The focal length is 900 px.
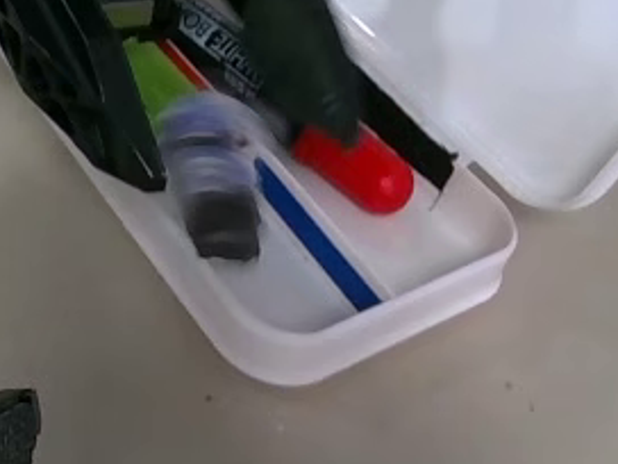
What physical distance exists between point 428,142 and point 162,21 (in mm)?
79

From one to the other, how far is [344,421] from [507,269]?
6.9cm

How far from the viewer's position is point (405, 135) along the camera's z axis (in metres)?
0.249

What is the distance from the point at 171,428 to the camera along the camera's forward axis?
0.188 m

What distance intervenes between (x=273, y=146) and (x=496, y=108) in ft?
0.195

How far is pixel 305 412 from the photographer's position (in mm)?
197

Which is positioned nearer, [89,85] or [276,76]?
[89,85]

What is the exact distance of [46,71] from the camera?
20.4 cm

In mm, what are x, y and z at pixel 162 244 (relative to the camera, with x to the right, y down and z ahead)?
(-34, 3, 206)

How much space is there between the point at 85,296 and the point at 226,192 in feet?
0.137

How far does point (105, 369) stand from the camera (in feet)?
0.637

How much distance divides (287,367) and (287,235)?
0.045 metres

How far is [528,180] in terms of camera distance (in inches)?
9.13

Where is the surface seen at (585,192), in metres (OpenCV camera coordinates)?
(0.067, -0.009, 0.220)

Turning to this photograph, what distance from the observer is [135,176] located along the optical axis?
19.1 centimetres

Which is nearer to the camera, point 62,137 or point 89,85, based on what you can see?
point 89,85

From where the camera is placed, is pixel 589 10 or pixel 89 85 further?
pixel 589 10

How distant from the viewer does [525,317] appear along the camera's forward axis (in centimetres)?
22.9

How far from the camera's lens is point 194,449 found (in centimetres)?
18.5

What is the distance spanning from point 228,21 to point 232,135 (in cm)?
5.8

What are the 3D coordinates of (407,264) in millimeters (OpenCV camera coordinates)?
(25, 9, 231)
